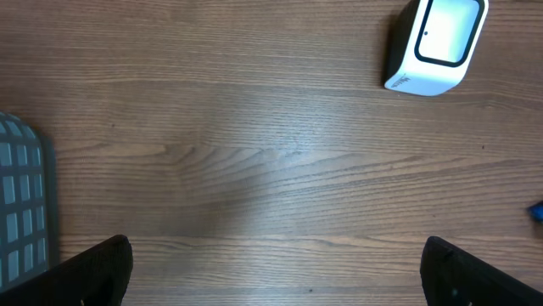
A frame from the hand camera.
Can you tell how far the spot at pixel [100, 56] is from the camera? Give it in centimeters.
About 36.8 cm from the camera.
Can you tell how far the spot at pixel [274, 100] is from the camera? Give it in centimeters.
About 39.3 cm from the camera.
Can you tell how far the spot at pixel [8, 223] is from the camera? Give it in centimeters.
About 25.5 cm from the camera.
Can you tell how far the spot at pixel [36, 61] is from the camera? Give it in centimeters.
About 35.9 cm from the camera.
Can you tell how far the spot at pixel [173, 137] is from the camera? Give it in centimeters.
About 37.6 cm from the camera.
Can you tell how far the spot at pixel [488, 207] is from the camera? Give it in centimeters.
About 42.5 cm from the camera.
